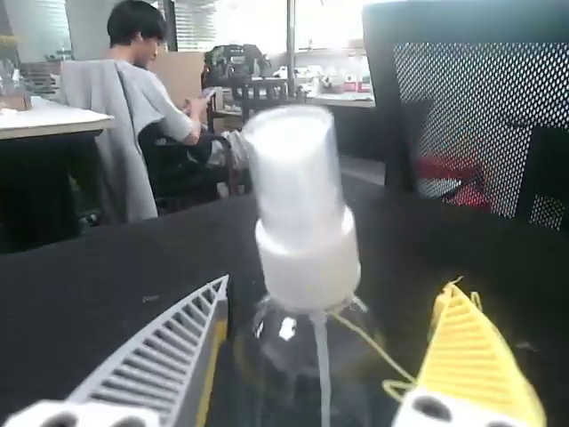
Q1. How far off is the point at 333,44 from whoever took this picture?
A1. 2456 millimetres.

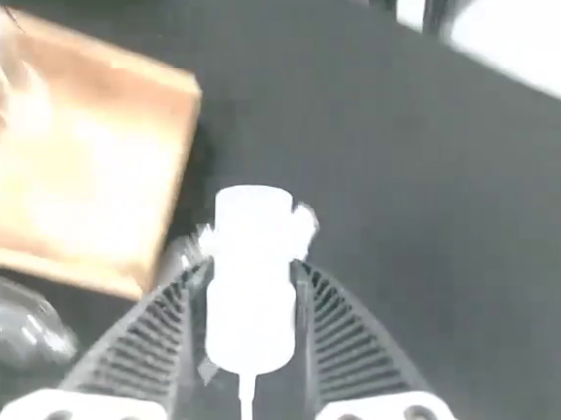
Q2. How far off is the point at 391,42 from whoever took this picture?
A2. 448 millimetres.

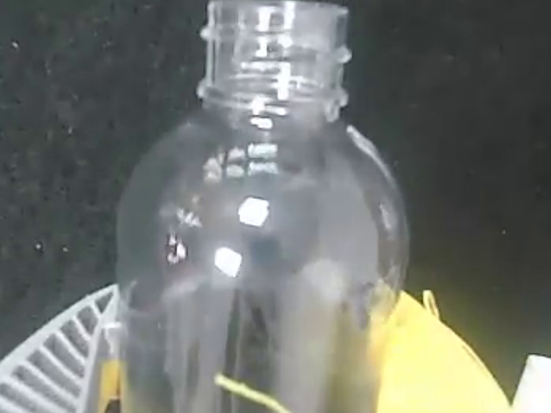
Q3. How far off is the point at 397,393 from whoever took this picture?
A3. 102 millimetres.

